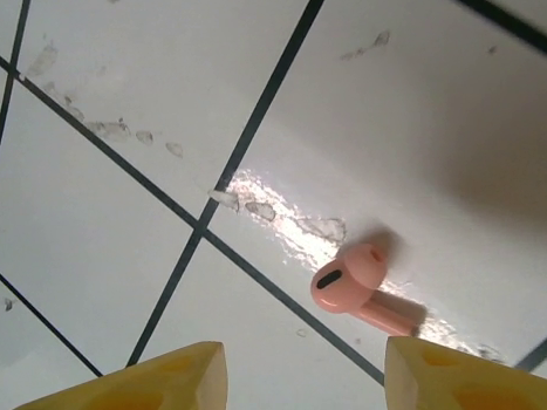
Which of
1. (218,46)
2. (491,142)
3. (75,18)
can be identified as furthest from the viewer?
(75,18)

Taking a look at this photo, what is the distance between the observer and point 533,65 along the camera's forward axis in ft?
0.327

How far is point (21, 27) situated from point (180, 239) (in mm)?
99

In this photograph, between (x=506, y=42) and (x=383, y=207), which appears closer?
(x=506, y=42)

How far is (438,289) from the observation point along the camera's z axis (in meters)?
0.125

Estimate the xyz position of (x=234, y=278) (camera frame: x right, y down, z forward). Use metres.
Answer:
(-0.013, 0.025, 0.158)

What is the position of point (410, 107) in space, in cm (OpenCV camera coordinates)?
(3.5, -2.5, 11.5)

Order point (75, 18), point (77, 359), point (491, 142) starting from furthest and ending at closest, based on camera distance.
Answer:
point (77, 359)
point (75, 18)
point (491, 142)

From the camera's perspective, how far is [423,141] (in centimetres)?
11.6

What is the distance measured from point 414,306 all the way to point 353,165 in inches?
1.71

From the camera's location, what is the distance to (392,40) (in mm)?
112

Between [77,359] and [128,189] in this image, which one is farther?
[77,359]

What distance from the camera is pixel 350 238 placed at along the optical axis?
13.3 cm

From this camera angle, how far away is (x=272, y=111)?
0.438ft

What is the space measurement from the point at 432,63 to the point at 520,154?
0.030 m

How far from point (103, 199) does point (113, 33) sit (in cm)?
6.1

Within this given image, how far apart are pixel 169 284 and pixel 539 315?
4.78 inches

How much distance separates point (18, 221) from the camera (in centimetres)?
20.7

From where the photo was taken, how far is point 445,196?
0.384 feet

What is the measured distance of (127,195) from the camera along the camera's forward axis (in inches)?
6.73

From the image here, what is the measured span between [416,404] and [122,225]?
0.441 feet

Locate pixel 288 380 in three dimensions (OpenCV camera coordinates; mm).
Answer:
(5, 60, 160)
